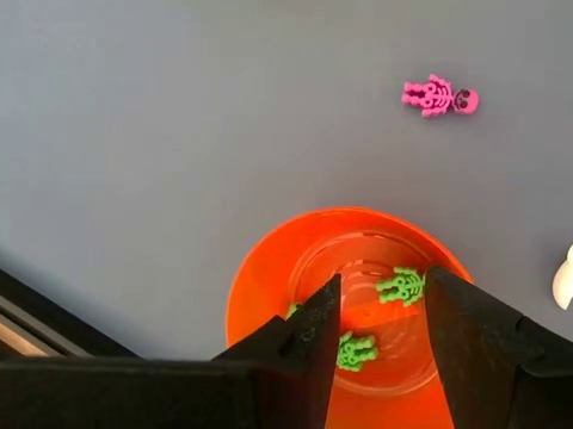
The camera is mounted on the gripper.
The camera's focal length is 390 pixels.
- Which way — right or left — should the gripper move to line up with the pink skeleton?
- right
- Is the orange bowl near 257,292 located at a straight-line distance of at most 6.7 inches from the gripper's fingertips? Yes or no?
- yes
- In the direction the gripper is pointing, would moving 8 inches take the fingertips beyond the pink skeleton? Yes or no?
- yes
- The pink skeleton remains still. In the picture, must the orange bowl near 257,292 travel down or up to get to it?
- up
